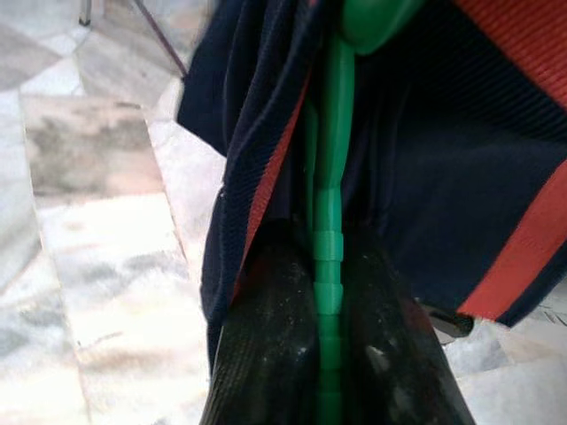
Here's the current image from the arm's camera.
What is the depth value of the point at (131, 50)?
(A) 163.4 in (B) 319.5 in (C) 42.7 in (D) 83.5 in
C
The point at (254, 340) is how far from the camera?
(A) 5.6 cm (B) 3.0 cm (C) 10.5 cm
A
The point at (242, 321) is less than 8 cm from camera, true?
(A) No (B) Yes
B
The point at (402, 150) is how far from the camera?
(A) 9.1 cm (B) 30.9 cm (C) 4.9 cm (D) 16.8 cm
A
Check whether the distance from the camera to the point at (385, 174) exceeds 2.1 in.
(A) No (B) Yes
B
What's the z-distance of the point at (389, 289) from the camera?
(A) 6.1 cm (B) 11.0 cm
A
